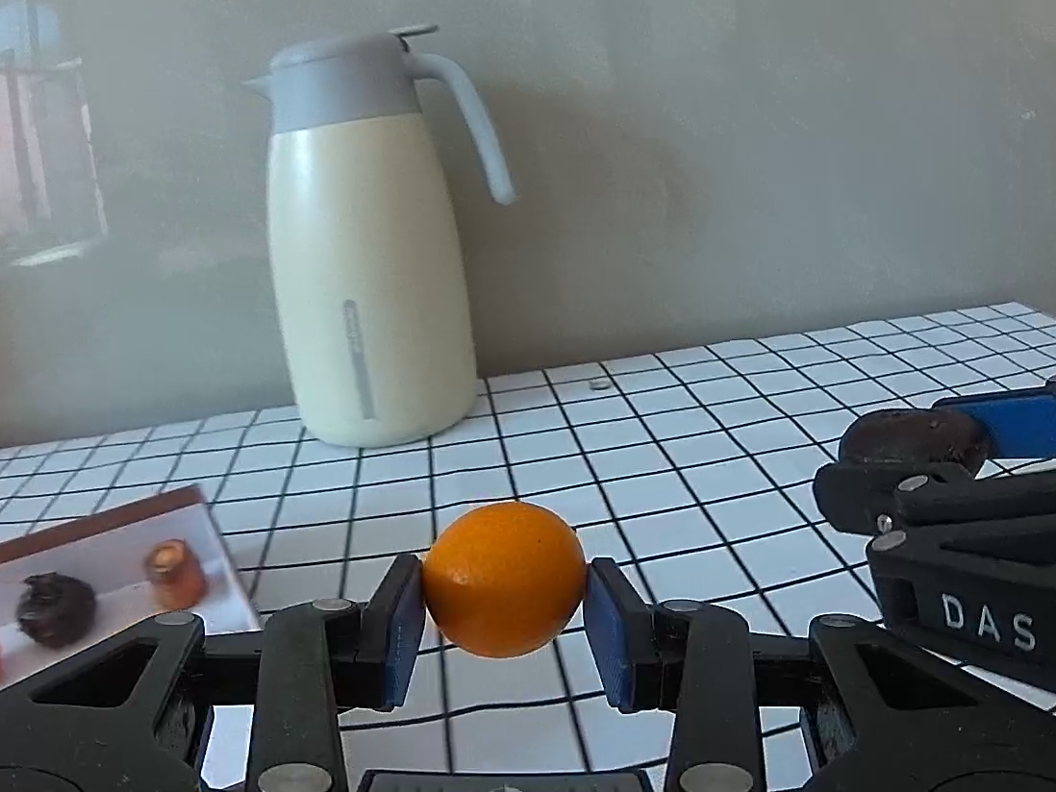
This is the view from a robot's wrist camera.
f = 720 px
Q1. how far between the small round orange fruit @ [504, 577] and the black grid @ [680, 459]
A. 308 millimeters
B. 550 millimeters
A1. A

Q2. From this photo, how wide is the small round orange fruit @ [504, 577]?
A. 16 millimeters
B. 34 millimeters
A2. B

Q3. What's the camera depth reading for the small round orange fruit @ [504, 577]?
A. 248 millimeters
B. 138 millimeters
C. 445 millimeters
A3. B

